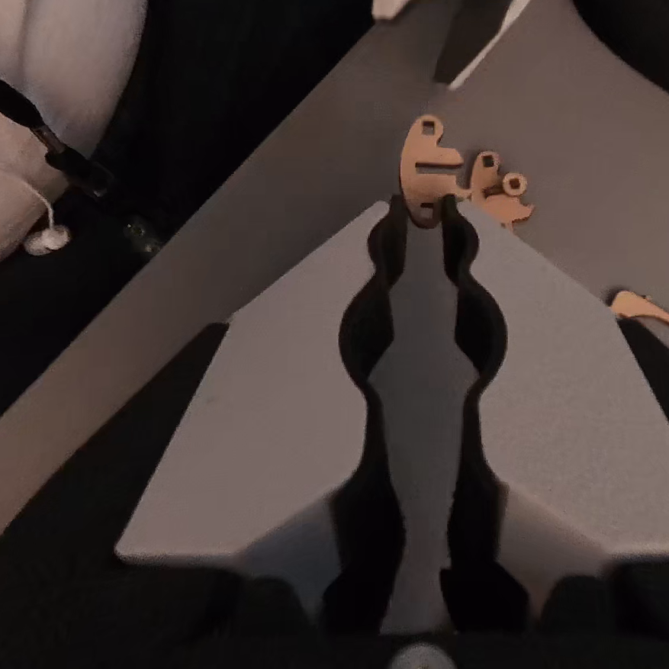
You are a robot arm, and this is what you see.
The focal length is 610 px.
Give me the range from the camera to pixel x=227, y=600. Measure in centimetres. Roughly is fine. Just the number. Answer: 7
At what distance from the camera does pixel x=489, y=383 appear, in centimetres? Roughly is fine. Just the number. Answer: 8
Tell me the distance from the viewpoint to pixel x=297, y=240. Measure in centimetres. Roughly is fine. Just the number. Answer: 18
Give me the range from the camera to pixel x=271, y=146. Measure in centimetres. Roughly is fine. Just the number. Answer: 19
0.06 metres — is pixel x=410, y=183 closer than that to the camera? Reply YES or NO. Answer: NO.
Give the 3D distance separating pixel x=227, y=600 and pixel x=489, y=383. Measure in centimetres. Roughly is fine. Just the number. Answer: 4
